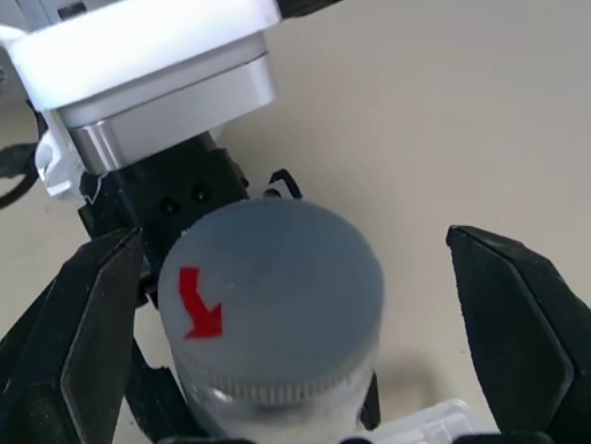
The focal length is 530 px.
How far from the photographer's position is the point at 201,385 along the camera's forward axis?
0.10m

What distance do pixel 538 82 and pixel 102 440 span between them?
43.3 centimetres

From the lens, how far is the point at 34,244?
32.0 cm

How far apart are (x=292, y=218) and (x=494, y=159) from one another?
0.30m

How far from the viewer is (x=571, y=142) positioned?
0.39 metres

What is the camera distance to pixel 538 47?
17.80 inches

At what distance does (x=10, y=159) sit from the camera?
6.04 inches

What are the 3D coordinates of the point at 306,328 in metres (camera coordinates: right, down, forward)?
(0.002, 0.020, 0.103)

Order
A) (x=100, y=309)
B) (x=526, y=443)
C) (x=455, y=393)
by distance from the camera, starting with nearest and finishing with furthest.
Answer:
(x=526, y=443), (x=100, y=309), (x=455, y=393)

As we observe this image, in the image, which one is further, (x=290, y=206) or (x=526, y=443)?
(x=290, y=206)

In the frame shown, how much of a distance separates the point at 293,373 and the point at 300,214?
3.6cm

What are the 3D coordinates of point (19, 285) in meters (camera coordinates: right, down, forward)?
(-0.164, 0.038, 0.303)

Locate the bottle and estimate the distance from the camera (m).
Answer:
(272, 304), 0.106 m

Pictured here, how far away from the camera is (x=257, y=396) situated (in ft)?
0.32

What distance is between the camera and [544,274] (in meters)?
0.10

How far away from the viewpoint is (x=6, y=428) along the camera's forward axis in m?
0.07

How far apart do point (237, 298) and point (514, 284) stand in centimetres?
5.2

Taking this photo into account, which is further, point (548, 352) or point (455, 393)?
point (455, 393)
